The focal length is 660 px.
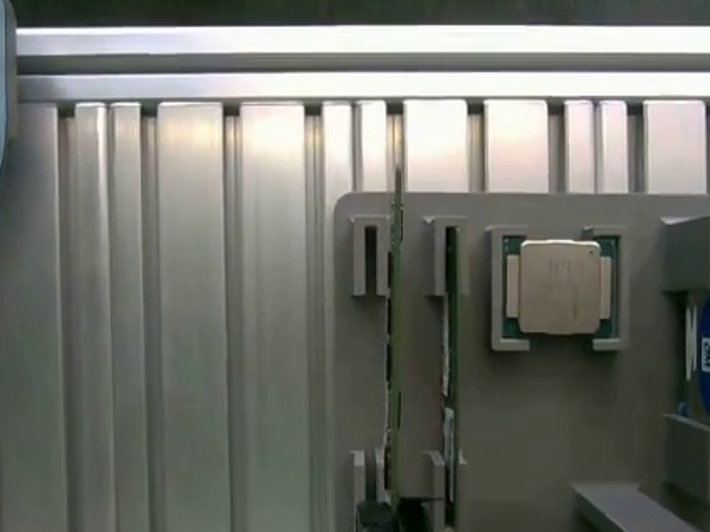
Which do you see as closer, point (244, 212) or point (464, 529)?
point (464, 529)

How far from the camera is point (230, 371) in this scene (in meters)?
0.320

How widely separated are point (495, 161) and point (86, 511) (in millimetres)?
263

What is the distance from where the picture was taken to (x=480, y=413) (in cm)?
31.3

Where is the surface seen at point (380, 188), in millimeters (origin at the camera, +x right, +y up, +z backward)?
(12, 37, -326)

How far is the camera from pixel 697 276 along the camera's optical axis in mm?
290

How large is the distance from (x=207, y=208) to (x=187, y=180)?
0.055 feet

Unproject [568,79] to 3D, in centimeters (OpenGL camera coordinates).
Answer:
(10.6, 9.2, -33.2)

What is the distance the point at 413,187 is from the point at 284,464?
5.87 inches

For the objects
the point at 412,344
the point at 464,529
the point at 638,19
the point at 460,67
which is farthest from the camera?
the point at 638,19

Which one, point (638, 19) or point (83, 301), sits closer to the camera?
point (83, 301)

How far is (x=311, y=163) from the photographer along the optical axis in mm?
330

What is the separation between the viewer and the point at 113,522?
0.315 meters

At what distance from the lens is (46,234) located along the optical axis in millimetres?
321

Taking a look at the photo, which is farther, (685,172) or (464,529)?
(685,172)

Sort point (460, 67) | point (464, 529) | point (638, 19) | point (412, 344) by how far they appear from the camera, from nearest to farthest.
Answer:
point (464, 529) < point (412, 344) < point (460, 67) < point (638, 19)

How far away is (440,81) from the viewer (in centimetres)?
33.1

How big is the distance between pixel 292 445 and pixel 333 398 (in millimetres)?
30

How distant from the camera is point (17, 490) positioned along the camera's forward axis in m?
0.314

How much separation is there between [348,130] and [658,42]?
161 millimetres

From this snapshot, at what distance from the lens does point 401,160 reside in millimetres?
329

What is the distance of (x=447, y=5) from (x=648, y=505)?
107.4 centimetres

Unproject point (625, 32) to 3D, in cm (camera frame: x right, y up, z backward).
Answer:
(13.5, 11.6, -33.5)
